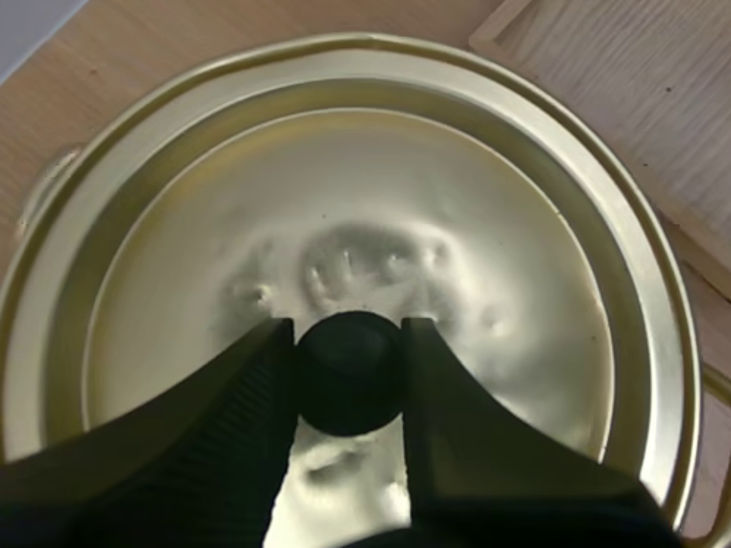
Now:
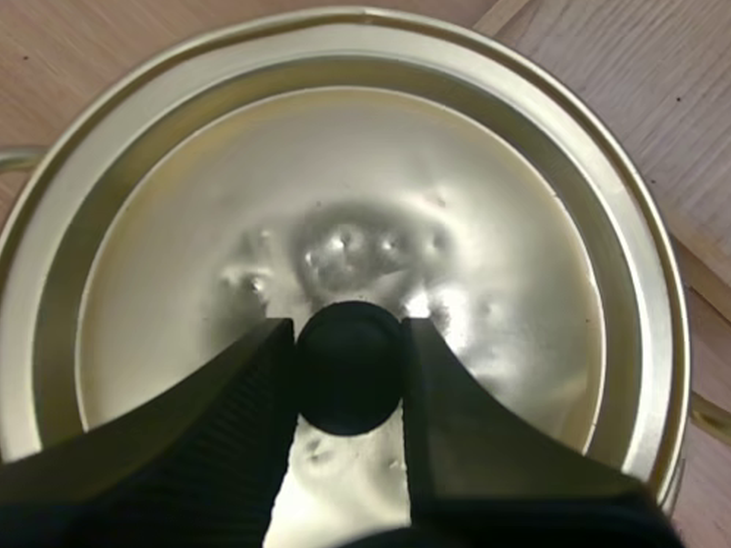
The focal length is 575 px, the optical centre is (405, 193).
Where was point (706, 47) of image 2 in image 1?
[695, 41]
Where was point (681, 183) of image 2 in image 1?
[672, 166]
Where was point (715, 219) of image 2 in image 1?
[704, 197]
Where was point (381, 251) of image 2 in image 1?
moved
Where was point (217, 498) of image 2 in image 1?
on the gripper
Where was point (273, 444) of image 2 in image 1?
on the gripper
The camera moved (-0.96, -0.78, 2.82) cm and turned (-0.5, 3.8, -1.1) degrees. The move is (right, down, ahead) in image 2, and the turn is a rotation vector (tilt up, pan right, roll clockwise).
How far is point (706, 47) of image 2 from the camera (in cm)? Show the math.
Same point in image 1: (695, 41)
Lens distortion: small
Corrected for the turn = (695, 41) rotated by (0.5, -3.8, 1.1) degrees = (652, 45)
Disparity in x = 652 - 706 = -54 px
Pixels from centre = 652 - 405 = 247 px
Depth = (focal length * move right - pixels from centre * move ahead) / disparity = (575 * (-0.96) - 247 * 2.82) / (-54) = (-552 - 696.54) / (-54) = -1248.54 / (-54) = 23.1 cm
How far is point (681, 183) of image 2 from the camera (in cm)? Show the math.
Same point in image 1: (672, 166)
Lens distortion: small
Corrected for the turn = (672, 166) rotated by (0.5, -3.8, 1.1) degrees = (628, 166)
Disparity in x = 628 - 681 = -53 px
Pixels from centre = 628 - 405 = 223 px
Depth = (focal length * move right - pixels from centre * move ahead) / disparity = (575 * (-0.96) - 223 * 2.82) / (-53) = (-552 - 628.86) / (-53) = -1180.86 / (-53) = 22.3 cm
